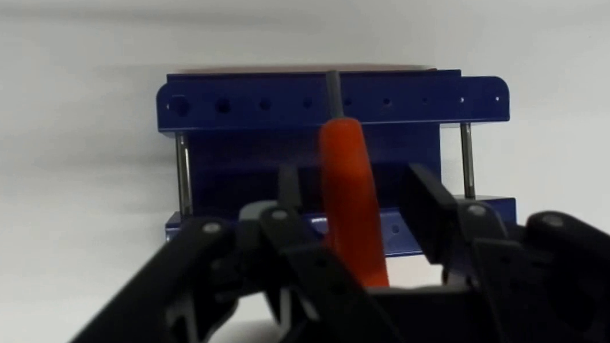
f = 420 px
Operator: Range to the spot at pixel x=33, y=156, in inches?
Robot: Approximately 12 in.
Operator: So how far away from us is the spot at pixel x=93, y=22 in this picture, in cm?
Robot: It's 31 cm away.
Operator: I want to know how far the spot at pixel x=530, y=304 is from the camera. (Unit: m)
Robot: Somewhere near 0.08 m.
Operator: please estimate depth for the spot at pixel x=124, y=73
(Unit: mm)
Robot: About 307 mm.
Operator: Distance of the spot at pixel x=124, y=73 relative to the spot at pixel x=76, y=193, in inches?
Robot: Straight line: 4 in.
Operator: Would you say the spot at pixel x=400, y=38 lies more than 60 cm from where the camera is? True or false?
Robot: False
